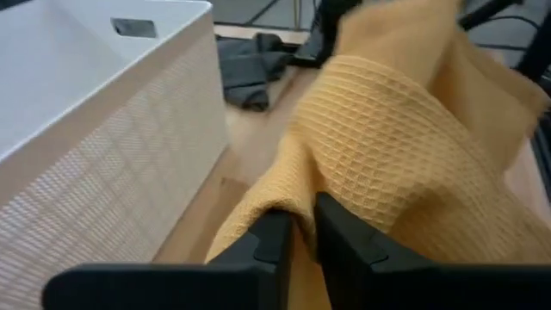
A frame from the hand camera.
lens-to-point (x=184, y=52) distance: 30.0 centimeters
farther of point (x=445, y=181) and the towel at (x=296, y=202): point (x=445, y=181)
real distance point (x=188, y=184) to the towel at (x=296, y=202): 32.2 centimeters
3D distance between point (x=445, y=181) and point (x=79, y=108): 23.4 centimeters
more distant: point (x=332, y=81) or point (x=27, y=102): point (x=27, y=102)
point (x=270, y=254) range from camera: 6.2 centimeters
camera-to-point (x=79, y=108) distance: 20.1 centimeters
